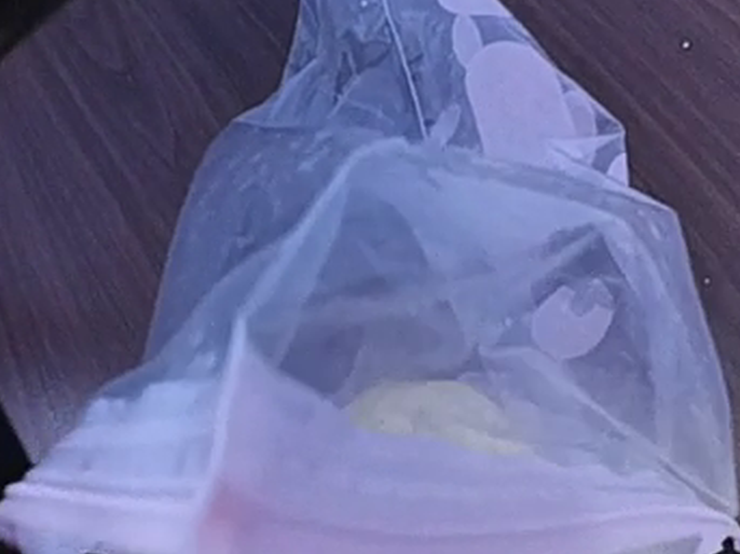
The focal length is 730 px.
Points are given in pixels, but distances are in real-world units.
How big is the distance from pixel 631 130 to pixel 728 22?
111mm

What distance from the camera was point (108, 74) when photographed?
0.480 meters

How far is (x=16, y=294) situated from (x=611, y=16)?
41.5 centimetres

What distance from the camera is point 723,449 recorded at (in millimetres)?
322

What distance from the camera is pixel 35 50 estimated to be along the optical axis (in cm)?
50.6

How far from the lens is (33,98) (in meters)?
0.488

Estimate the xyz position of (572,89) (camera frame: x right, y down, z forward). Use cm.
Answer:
(11.7, -10.7, 40.2)

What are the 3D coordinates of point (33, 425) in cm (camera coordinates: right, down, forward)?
(-19.6, 8.9, 39.3)

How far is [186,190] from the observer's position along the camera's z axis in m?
0.431

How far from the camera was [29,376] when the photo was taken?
15.97 inches

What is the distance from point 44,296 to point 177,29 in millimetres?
206

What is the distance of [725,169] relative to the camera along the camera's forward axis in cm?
37.2

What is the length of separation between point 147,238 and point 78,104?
0.424 ft

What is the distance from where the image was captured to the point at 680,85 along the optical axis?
39.6 centimetres

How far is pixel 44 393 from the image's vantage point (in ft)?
1.311

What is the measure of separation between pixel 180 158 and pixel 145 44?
4.23 inches

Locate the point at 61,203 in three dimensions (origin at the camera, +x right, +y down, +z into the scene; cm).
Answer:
(-20.0, -4.5, 44.6)

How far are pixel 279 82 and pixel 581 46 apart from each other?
18.9 cm
